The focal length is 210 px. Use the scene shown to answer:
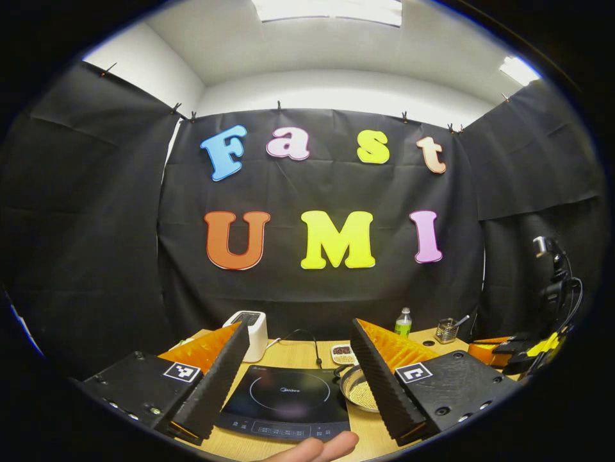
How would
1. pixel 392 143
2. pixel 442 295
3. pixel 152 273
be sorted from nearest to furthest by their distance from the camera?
pixel 152 273 < pixel 442 295 < pixel 392 143

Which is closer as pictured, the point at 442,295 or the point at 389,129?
the point at 442,295

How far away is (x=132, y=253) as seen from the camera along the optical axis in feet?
2.059

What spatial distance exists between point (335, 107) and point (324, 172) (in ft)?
1.944

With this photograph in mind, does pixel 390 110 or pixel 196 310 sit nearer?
pixel 196 310

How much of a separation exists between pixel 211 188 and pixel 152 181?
320 millimetres

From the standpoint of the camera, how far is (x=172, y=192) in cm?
86.3

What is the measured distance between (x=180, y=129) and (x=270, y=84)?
0.738 m

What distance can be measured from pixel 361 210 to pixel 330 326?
2.038 ft

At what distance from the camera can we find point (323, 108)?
1074 mm

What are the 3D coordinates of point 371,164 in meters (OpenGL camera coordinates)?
(0.340, 0.398, -0.995)

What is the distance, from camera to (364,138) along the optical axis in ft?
3.381

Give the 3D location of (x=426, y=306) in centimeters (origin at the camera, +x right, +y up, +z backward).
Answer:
(59.8, -42.5, -84.0)

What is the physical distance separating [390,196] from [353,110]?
0.704 metres

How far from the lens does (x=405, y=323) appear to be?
0.560 m

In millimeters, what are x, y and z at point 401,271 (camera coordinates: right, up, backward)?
(438, -209, -862)

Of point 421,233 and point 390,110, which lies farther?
point 390,110

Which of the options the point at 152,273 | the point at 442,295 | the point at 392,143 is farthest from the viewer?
the point at 392,143

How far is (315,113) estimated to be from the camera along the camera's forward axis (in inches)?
40.68

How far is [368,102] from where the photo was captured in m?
1.113

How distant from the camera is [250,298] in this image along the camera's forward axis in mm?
815

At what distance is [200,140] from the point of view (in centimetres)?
95.4

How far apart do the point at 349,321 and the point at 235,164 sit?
3.326ft
